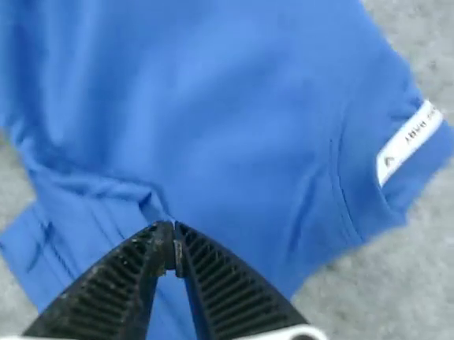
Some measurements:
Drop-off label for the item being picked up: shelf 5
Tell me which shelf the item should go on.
The item should go on shelf 5.
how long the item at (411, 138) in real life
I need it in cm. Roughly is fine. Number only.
5
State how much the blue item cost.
Can't tell from the photo.
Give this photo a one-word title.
Clothing
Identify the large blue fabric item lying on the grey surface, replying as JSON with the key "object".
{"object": "garment"}
